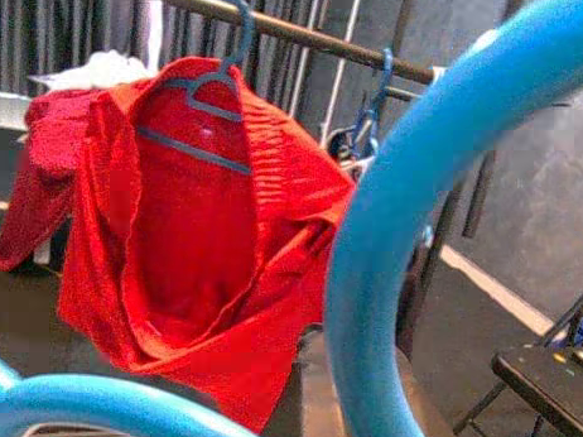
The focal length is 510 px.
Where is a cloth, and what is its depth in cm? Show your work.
Position in the image: (197, 259)
Endpoints: (132, 372), (259, 98)
Apparent size = sqrt((259 - 132)^2 + (372 - 98)^2) = 302 px
True size ≈ 34.4 cm
Depth = focal length * true size / apparent size = 510 * 34.4 / 302 = 58.1 cm
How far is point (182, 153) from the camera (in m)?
0.568
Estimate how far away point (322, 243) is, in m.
0.501
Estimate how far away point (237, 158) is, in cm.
54.0
